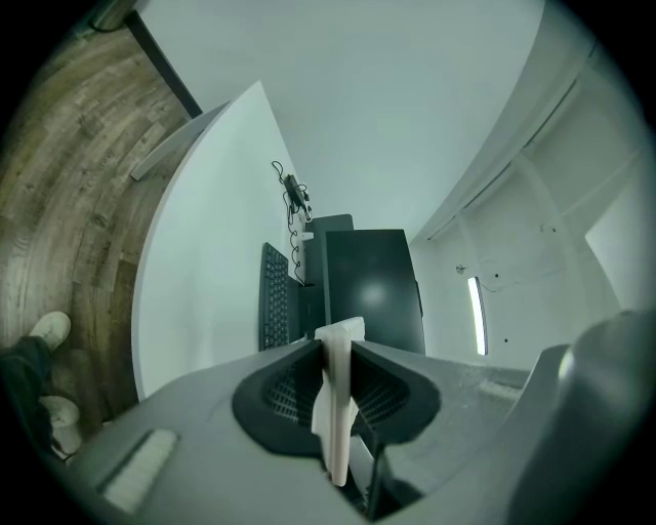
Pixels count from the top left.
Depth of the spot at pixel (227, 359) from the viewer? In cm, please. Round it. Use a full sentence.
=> The camera is separated from the spot at pixel (227, 359) by 19 centimeters.
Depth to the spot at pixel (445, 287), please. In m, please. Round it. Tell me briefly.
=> The spot at pixel (445, 287) sits 2.72 meters from the camera.
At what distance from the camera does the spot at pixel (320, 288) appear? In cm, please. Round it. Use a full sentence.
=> The camera sees the spot at pixel (320, 288) at a depth of 55 centimeters.
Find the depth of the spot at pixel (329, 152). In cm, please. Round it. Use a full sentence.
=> In this image, the depth of the spot at pixel (329, 152) is roughly 106 centimeters.
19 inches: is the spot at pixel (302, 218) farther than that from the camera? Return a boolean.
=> true
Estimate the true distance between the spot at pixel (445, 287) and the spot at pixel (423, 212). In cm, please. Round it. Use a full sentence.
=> The distance separating the spot at pixel (445, 287) and the spot at pixel (423, 212) is roughly 174 centimeters.
